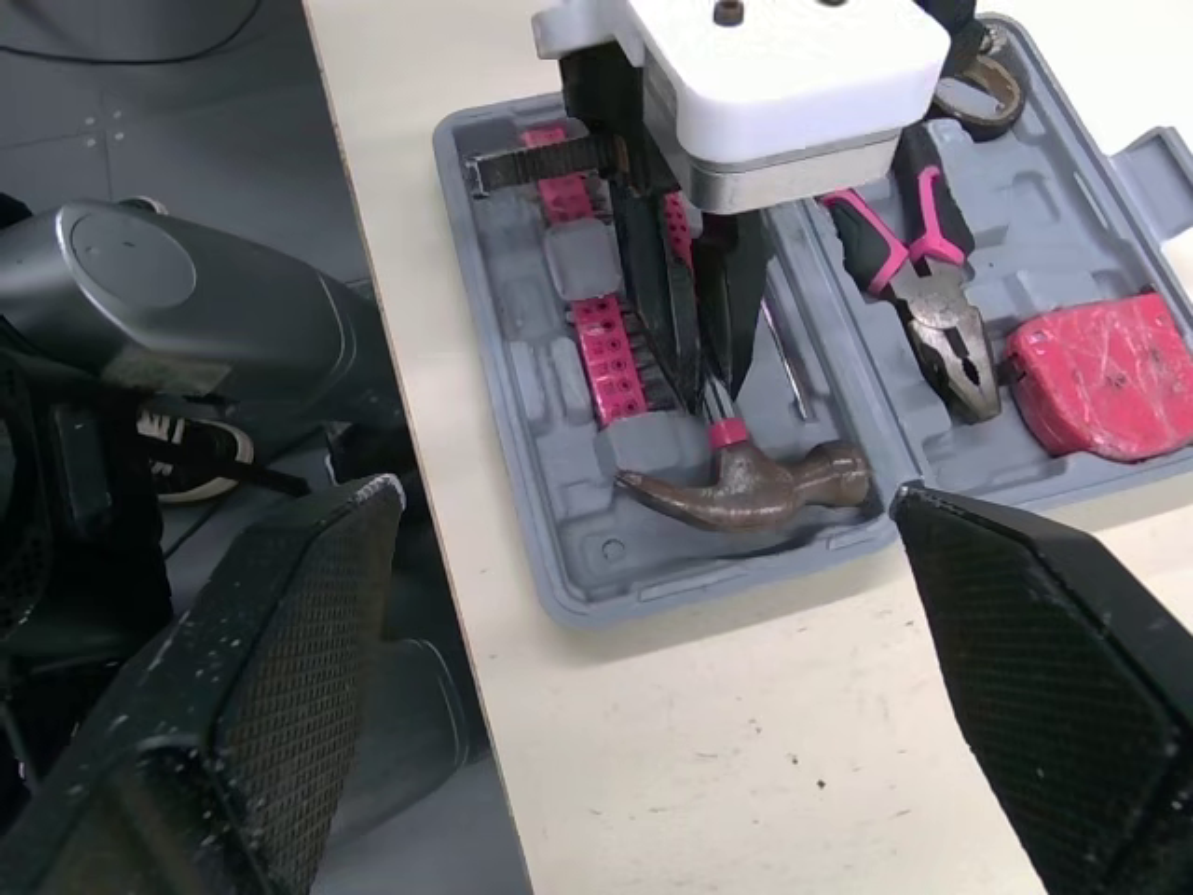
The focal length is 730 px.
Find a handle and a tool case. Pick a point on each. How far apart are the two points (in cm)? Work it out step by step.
Handle: at (877, 252), depth ≈ 25.6 cm
Tool case: at (1070, 222), depth ≈ 27.7 cm
Offset across the image ≈ 8.6 cm
Depth offset = 27.7 - 25.6 = 2.1 cm
Straight-line distance = sqrt(offset across the image^2 + depth offset^2) = sqrt(8.6^2 + 2.1^2) = 8.9 cm
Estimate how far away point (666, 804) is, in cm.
21.9
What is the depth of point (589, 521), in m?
0.237
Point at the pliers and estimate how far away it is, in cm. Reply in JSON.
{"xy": [918, 275], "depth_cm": 26.4}
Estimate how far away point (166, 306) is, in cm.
33.5
